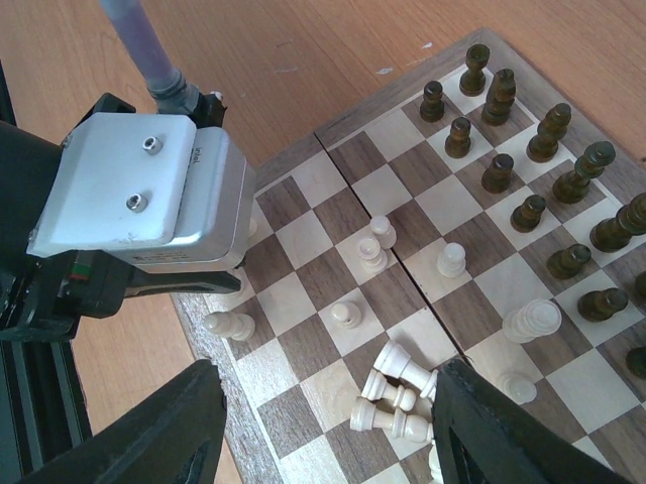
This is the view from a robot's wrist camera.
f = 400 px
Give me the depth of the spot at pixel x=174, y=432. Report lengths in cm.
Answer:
6.6 centimeters
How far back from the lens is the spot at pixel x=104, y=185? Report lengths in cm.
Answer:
11.9 centimeters
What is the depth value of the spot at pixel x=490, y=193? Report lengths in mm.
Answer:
238 millimeters
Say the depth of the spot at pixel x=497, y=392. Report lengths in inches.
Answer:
2.8 inches
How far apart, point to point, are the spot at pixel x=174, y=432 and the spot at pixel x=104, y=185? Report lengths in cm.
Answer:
8.4 centimeters
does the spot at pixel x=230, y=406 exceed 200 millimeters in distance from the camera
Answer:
yes
